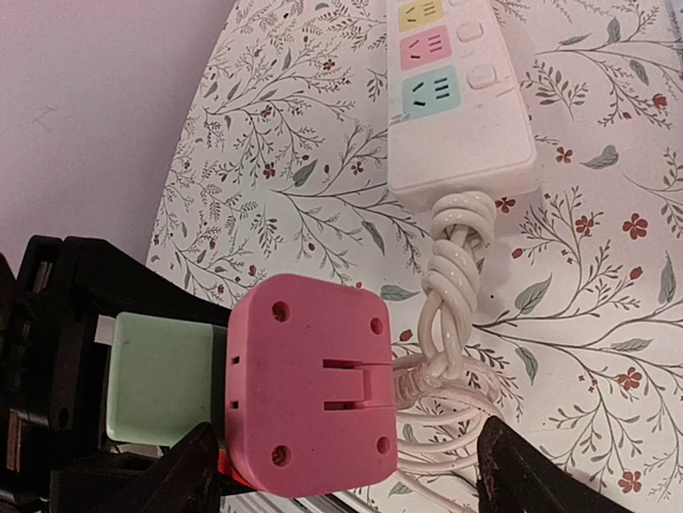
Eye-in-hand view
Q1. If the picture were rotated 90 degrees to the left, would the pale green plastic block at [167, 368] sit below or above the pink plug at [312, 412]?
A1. below

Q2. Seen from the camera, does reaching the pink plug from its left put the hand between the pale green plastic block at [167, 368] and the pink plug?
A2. yes

